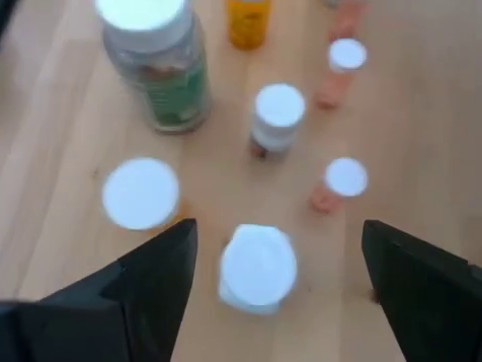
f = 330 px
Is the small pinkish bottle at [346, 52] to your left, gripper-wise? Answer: No.
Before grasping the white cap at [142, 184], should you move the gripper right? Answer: No.
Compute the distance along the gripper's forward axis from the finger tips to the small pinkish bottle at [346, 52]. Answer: ~15.5 centimeters.
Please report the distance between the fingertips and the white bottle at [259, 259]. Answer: ~6.0 centimeters.
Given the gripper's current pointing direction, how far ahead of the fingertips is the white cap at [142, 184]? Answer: ~8.1 centimeters.
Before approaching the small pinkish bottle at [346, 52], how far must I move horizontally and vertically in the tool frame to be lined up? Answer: 5.9 centimeters to the right, 5.9 centimeters up.
